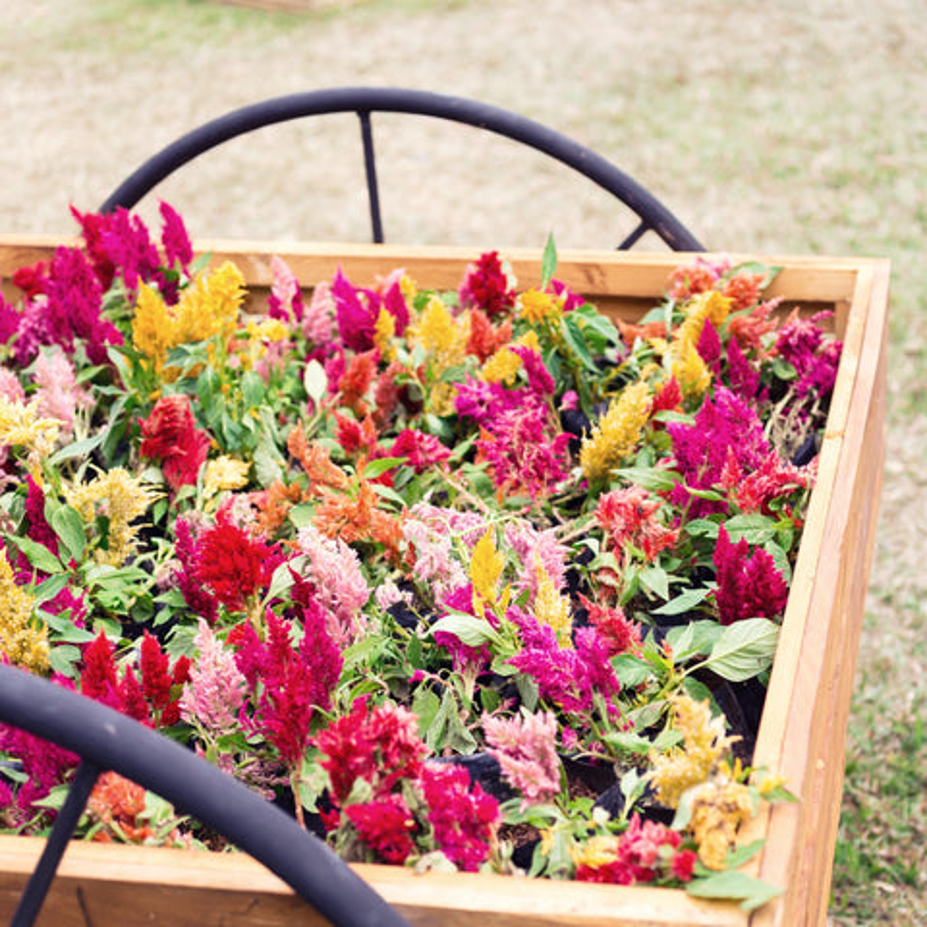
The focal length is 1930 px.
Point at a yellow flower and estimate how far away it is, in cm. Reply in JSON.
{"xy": [692, 752], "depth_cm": 119.5}
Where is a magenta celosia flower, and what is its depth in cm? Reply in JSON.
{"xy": [280, 686], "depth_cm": 129.5}
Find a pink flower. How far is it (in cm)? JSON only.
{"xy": [213, 684], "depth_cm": 131.8}
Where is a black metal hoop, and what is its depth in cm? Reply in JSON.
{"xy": [408, 105], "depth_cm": 210.2}
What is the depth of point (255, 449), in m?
1.698
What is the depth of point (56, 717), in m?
1.102
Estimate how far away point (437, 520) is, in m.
1.552
